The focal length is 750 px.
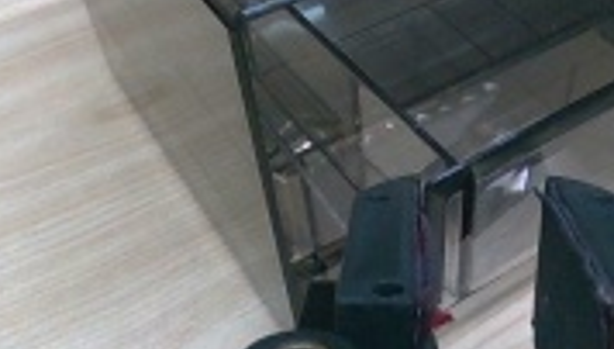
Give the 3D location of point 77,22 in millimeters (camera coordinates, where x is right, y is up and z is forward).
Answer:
(-81, 54, 288)

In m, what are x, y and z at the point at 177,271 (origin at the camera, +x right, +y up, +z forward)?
(-0.035, -0.027, 0.213)

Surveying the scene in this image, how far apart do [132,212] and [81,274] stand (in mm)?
24

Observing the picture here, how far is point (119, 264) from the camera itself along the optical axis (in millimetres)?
216

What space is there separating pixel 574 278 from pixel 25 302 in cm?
16.8

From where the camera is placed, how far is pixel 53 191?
236mm

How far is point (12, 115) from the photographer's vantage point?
0.851ft

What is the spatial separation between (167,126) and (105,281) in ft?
0.150

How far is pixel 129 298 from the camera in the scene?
0.208 m

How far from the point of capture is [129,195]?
23.2 centimetres

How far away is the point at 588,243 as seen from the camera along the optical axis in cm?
8.1

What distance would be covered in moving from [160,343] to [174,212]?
43 mm

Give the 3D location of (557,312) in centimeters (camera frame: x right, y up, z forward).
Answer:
(3.0, -1.7, 8.7)

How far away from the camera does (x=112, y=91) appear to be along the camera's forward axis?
263 millimetres

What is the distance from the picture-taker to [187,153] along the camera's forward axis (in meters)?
0.202

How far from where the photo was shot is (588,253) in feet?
0.261

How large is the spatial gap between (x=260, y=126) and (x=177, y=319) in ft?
0.347

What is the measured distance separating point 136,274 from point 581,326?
15.5cm
